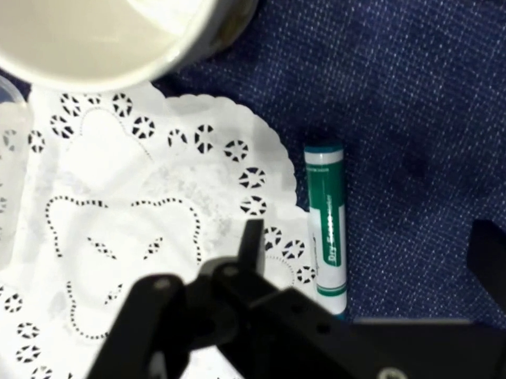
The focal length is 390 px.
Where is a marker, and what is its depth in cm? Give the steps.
Position in the image: (327, 220)
Endpoints: (311, 230), (345, 229)
Span in pixels = √((345 − 311)² + (230 − 229)²) = 34 px
Physical span ≈ 1.8 cm
Depth = focal length × physical span ÷ span in pixels = 390 × 1.8 ÷ 34 = 20.6 cm
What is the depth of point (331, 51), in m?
0.19
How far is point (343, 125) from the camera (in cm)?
19.7
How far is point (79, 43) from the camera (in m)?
0.13
